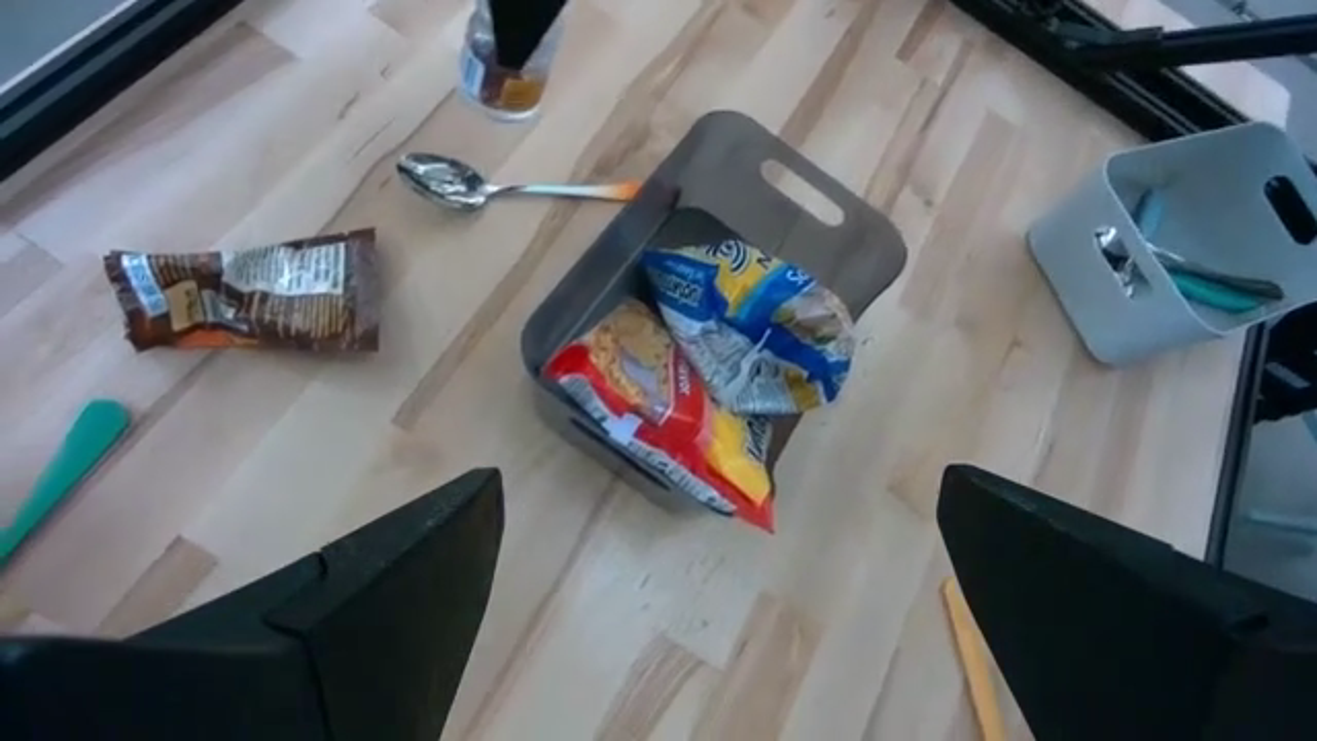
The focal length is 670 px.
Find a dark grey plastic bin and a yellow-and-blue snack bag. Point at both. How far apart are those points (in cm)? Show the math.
Dark grey plastic bin: pixel (706, 198), depth ≈ 42.6 cm
Yellow-and-blue snack bag: pixel (762, 326), depth ≈ 30.8 cm
Difference across the image ≈ 9.2 cm
Depth difference = 42.6 − 30.8 = 11.8 cm
Distance = √(difference across the image² + depth difference²) = √(9.2² + 11.8²) = 15.0 cm
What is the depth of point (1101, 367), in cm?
48.5
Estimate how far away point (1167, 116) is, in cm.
57.1
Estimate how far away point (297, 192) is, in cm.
37.5
